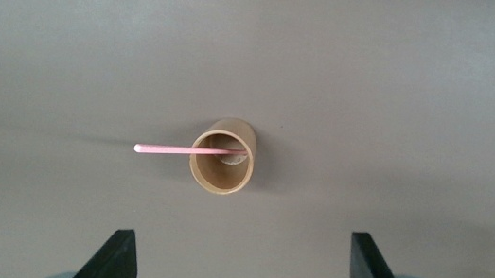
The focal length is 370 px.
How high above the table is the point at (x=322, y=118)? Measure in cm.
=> 0.0 cm
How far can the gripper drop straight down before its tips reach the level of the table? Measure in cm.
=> 41.3 cm
